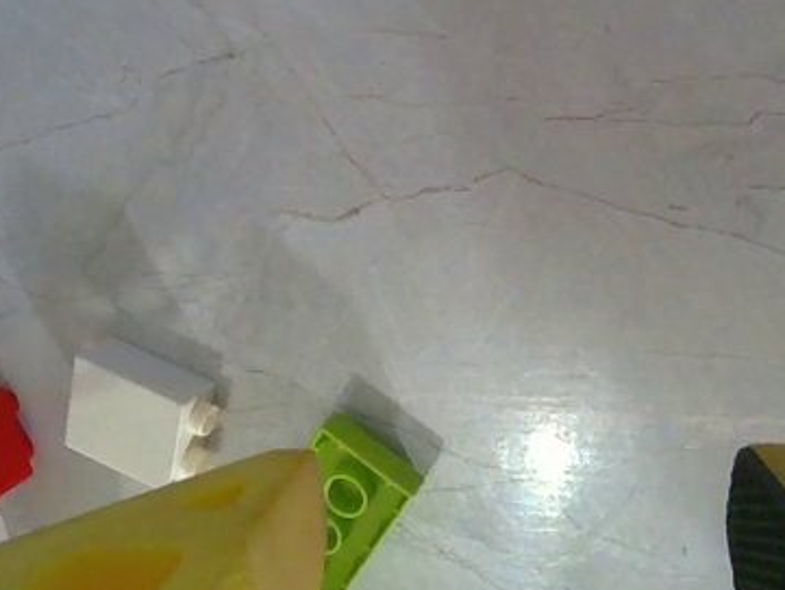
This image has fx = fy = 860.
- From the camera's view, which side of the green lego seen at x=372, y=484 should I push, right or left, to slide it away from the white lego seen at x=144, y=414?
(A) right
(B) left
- (B)
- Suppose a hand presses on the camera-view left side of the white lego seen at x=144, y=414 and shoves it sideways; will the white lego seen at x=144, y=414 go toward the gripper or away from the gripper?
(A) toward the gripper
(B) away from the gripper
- (A)
